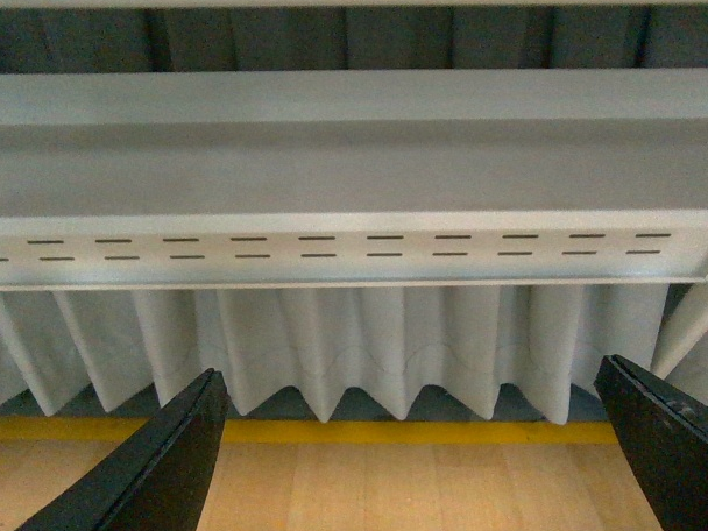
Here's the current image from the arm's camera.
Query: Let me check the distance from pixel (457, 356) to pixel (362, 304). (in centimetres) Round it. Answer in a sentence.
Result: Pixel (362, 304) lies at a distance from pixel (457, 356) of about 21 centimetres.
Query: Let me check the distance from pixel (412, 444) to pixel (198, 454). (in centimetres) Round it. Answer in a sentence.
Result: Pixel (198, 454) lies at a distance from pixel (412, 444) of about 74 centimetres.
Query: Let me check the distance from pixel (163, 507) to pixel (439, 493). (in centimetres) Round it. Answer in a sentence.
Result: Pixel (439, 493) lies at a distance from pixel (163, 507) of about 73 centimetres.
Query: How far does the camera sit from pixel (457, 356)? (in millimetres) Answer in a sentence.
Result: Pixel (457, 356) lies at roughly 820 millimetres from the camera.
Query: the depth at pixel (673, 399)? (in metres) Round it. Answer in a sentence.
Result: Pixel (673, 399) lies at roughly 0.08 metres from the camera.
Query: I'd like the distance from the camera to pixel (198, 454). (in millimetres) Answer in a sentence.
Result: From where the picture was taken, pixel (198, 454) is about 85 millimetres away.
